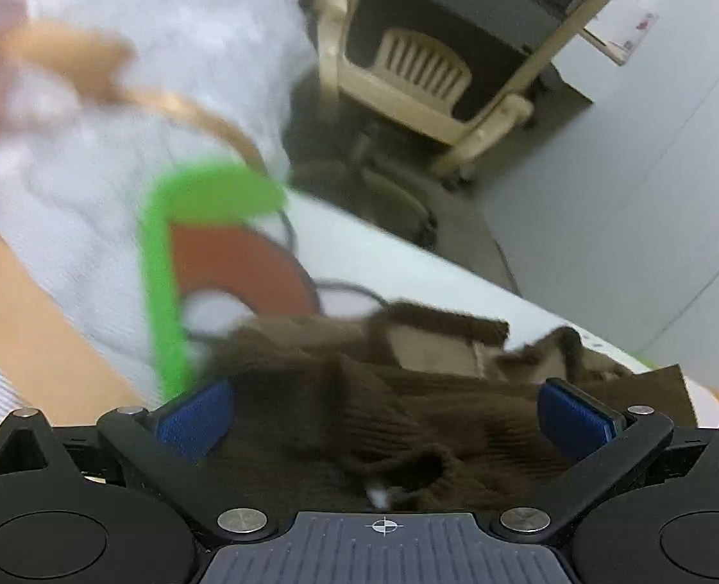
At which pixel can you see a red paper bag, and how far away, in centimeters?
I can't tell, because I don't see any red paper bag.
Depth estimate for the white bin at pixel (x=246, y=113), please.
I don't see any white bin in this image.
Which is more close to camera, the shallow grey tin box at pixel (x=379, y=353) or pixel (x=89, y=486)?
This photo doesn't show any shallow grey tin box.
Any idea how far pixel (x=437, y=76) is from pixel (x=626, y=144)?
65.0 cm
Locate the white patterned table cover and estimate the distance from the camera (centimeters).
(x=446, y=284), 28.5 cm
